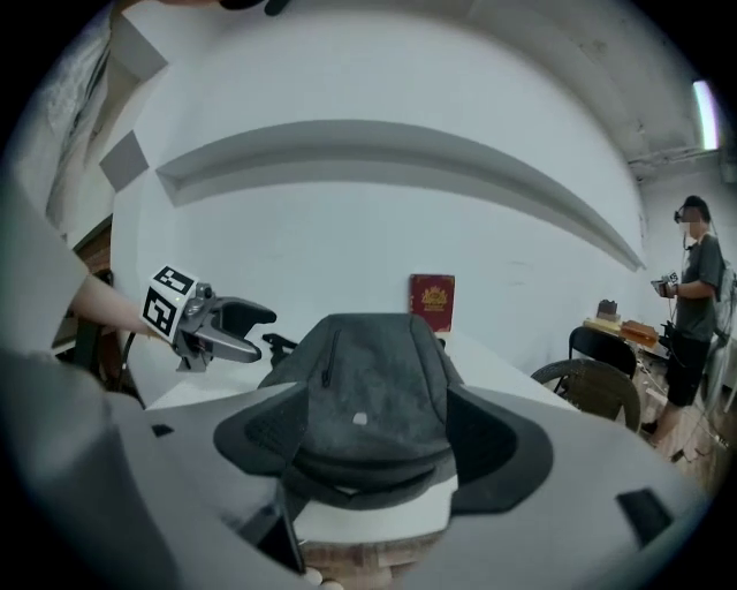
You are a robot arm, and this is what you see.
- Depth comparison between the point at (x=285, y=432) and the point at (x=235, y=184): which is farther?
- The point at (x=235, y=184).
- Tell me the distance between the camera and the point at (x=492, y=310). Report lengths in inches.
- 28.4 in.
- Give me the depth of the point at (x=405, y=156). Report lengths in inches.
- 23.0 in.
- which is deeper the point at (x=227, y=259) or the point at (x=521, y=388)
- The point at (x=227, y=259).
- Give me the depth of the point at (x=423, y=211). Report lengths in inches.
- 24.7 in.
